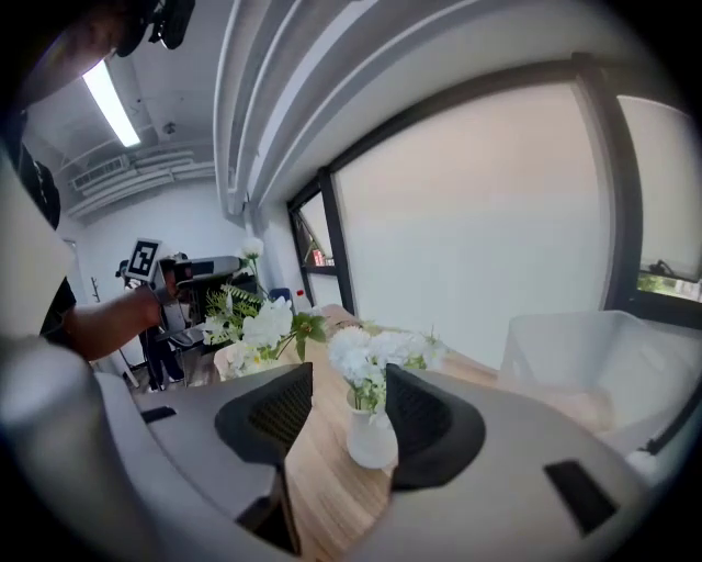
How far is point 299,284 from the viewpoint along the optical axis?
2.04 metres

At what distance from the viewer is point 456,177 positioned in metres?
0.58

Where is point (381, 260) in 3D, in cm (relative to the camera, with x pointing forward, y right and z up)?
(108.6, 19.6, 13.3)

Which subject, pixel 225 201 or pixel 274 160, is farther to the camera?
pixel 225 201

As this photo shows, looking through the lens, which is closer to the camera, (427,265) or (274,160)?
(427,265)

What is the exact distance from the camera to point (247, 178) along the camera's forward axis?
121.9cm

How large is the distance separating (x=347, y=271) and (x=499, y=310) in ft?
3.51

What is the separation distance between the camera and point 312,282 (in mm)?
2022

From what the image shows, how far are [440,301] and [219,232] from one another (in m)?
2.79

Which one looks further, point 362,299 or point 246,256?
point 362,299

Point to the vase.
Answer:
(372,436)

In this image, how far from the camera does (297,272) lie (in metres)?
2.00

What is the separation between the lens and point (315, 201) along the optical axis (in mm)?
1468

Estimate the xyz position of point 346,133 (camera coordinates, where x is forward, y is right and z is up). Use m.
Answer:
(0.736, -0.031, 0.814)

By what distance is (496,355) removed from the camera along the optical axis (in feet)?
2.11

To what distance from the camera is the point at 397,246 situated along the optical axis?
0.95 meters

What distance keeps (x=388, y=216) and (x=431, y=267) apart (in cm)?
38.4

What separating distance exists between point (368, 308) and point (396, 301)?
32.8 cm
